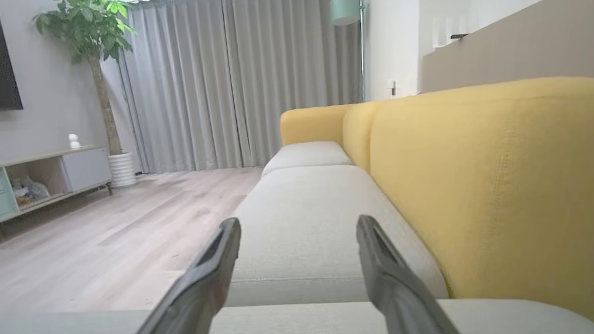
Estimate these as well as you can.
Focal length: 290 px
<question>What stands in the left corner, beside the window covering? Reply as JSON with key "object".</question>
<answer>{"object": "potted plant"}</answer>
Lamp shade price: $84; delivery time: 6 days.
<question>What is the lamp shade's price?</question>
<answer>$84</answer>
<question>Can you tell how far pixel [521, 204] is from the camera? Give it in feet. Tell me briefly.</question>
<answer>Close to 1.5 feet.</answer>
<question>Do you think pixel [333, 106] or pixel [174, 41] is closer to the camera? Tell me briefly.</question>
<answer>Pixel [333, 106], it seems.</answer>
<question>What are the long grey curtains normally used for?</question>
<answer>They are used to cover a window and block light.</answer>
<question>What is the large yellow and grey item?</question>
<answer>A sofa</answer>
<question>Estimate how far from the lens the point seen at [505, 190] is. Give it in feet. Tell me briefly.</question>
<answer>Around 1.5 feet.</answer>
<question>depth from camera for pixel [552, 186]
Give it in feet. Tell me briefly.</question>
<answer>It's about 1.4 feet away.</answer>
